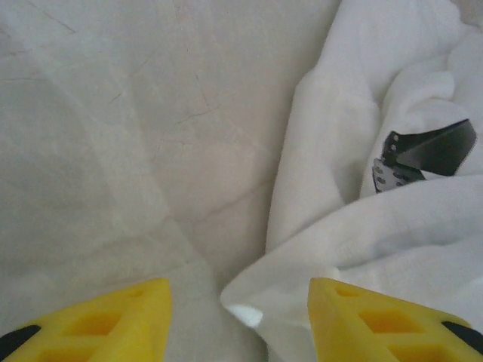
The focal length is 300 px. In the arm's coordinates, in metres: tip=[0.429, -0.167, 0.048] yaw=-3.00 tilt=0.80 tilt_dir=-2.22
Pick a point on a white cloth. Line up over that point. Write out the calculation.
White cloth: at (406, 241)
Where the gripper would land: (201, 279)
Offset right in the image ≈ 0.079 m
Offset up in the image ≈ 0.011 m
Image right, in the arm's axes = (cos(yaw), sin(yaw)) = (cos(-3.00), sin(-3.00)) = (-0.990, -0.141)
Image up, in the arm's axes = (-sin(yaw), cos(yaw)) = (0.141, -0.990)
Move = offset right × image right + offset up × image up = 0.079 × (-0.990, -0.141) + 0.011 × (0.141, -0.990) = (-0.077, -0.022) m
Target = tip + move = (0.429, -0.167) + (-0.077, -0.022) = (0.352, -0.189) m
Distance to move = √((-0.077)² + (-0.022)²) = 0.080 m
Lined up to begin with (within 0.02 m)? 0.080 ≥ 0.02, so no
